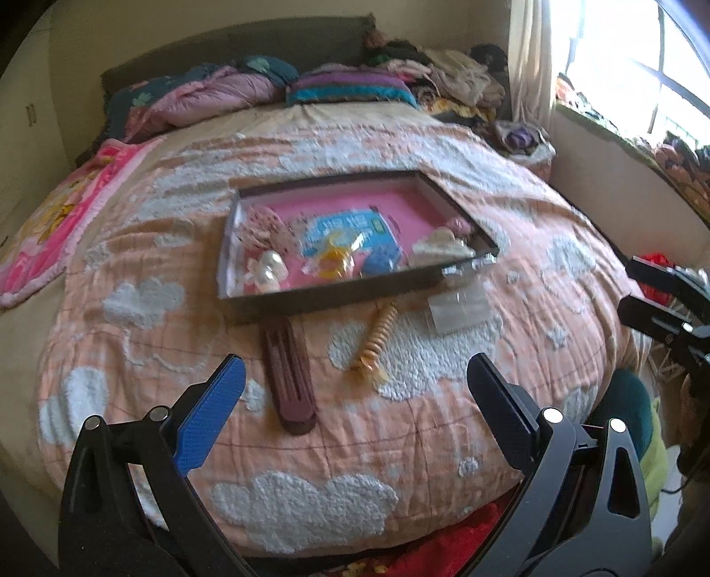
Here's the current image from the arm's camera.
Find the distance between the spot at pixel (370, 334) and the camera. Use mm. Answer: 243
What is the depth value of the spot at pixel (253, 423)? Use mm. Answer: 190
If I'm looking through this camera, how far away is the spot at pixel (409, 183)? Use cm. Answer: 43.5
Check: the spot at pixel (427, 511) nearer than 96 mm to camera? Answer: No
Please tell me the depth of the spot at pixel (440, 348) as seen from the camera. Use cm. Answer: 24.7
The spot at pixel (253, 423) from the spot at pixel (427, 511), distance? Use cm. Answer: 16.8
